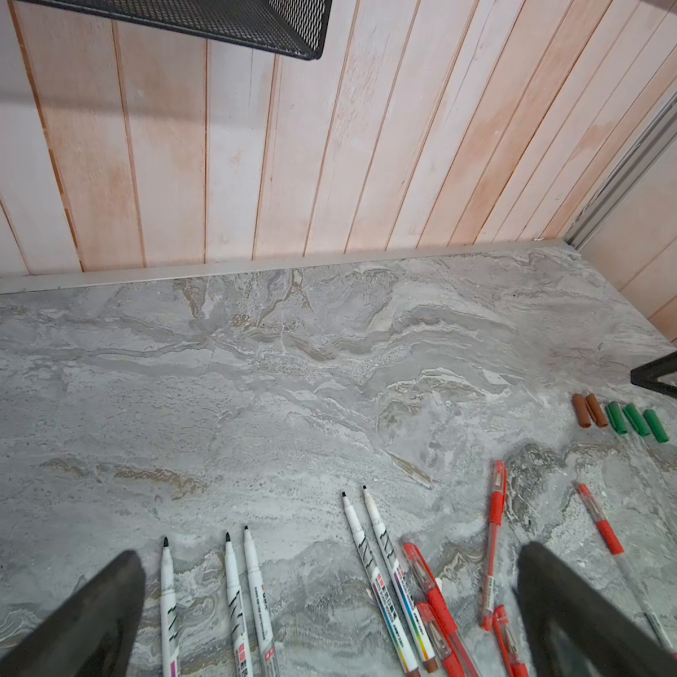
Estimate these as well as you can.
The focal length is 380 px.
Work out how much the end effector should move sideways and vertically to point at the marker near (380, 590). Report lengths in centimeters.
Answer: right 3.8 cm, then down 20.1 cm
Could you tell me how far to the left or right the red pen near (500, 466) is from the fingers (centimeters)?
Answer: right 17.3 cm
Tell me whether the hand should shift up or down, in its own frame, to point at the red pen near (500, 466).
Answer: down
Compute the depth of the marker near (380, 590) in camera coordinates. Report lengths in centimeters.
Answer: approx. 29.2 cm
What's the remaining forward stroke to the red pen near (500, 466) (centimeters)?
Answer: approx. 23.2 cm
